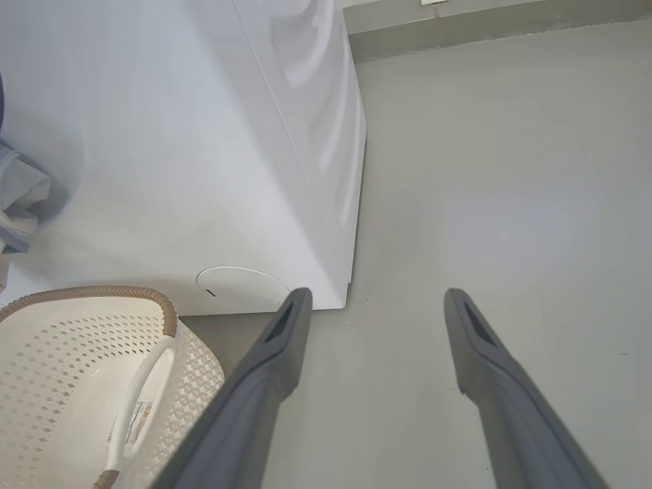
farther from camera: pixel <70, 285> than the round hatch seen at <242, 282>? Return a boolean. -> true
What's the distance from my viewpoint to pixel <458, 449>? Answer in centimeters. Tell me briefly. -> Roughly 31.1 centimetres.
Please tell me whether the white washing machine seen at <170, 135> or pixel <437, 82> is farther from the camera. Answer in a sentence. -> I'd go with pixel <437, 82>.
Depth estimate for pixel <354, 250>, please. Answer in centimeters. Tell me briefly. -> Depth: 49.9 centimetres.
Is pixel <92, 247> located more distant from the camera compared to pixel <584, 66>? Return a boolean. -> false
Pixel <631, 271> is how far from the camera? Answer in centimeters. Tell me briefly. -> 34.5 centimetres.
